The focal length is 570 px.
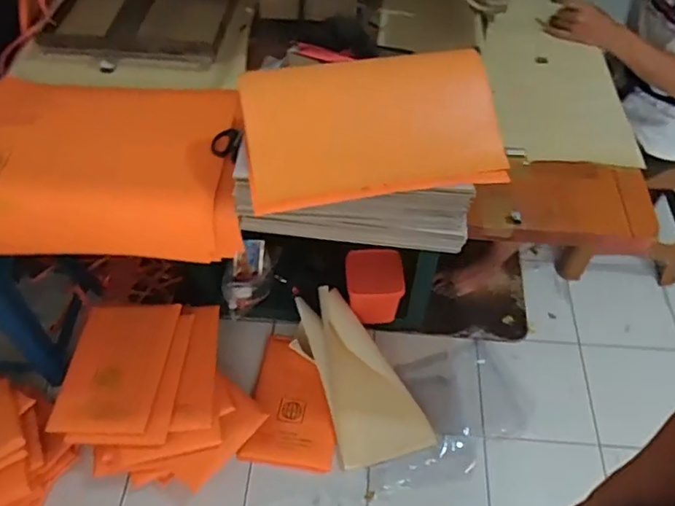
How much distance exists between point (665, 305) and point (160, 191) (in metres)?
1.609

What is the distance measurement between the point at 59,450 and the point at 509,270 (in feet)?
4.510

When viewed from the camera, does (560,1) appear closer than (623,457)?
Yes

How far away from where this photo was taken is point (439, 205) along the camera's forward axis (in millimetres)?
823

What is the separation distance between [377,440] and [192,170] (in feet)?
2.960

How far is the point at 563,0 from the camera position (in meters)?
1.225

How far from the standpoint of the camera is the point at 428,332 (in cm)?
172.6

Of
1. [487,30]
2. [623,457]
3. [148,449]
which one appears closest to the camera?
[487,30]

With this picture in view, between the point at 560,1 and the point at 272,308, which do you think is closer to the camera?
the point at 560,1

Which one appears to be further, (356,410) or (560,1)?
(356,410)

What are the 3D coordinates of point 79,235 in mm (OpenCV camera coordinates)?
(-441, -30, 979)

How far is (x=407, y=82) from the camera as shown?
2.801 ft

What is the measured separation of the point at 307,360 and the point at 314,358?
0.044 metres

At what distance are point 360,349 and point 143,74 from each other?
0.866 metres

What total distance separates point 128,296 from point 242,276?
1.333 ft

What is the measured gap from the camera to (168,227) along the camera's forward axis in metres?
0.958

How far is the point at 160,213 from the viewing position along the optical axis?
3.117ft

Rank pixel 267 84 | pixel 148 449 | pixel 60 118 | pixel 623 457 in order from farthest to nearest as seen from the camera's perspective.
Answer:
pixel 623 457
pixel 148 449
pixel 60 118
pixel 267 84

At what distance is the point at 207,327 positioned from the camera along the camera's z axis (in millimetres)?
1572

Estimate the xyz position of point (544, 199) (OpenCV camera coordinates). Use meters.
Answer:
(0.339, -0.088, 0.940)

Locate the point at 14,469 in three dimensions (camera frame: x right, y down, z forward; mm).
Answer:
(-750, 503, 1331)

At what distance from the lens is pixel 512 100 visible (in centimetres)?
116.6

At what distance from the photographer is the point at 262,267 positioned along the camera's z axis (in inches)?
66.93
